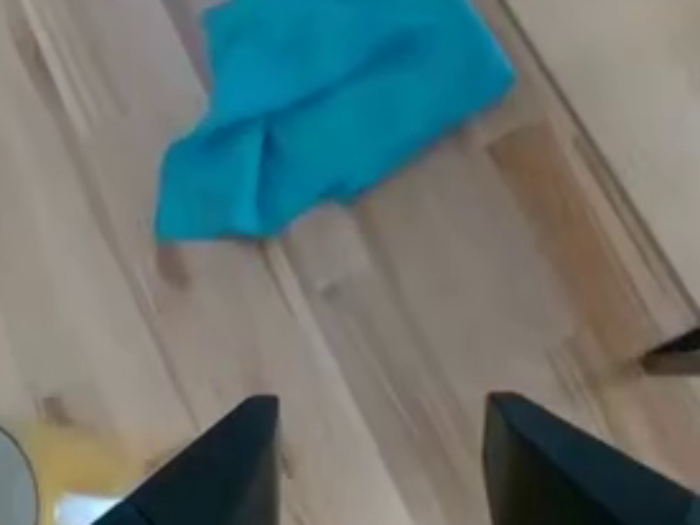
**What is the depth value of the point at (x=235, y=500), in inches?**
approximately 2.8in

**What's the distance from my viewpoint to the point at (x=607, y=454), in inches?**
approximately 3.4in

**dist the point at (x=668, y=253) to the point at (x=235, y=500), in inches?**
approximately 10.9in

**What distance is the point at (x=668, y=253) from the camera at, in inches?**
approximately 12.4in

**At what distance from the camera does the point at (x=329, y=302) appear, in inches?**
approximately 19.2in

